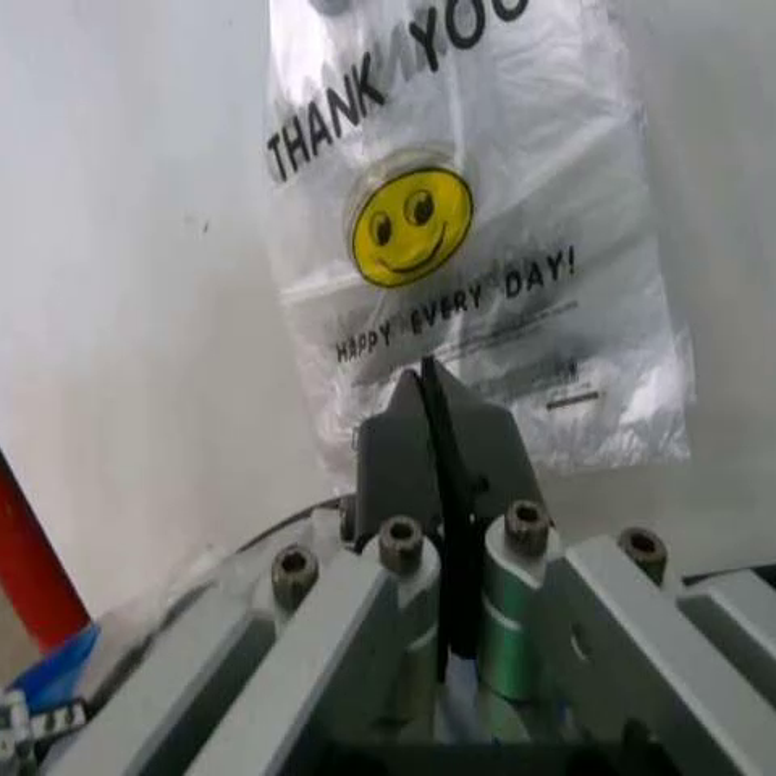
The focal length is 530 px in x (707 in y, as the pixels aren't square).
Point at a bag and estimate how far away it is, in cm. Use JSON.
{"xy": [459, 202], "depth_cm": 37.6}
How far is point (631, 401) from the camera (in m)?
0.36
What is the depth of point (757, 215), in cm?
36.9
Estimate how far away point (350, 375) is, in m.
0.47
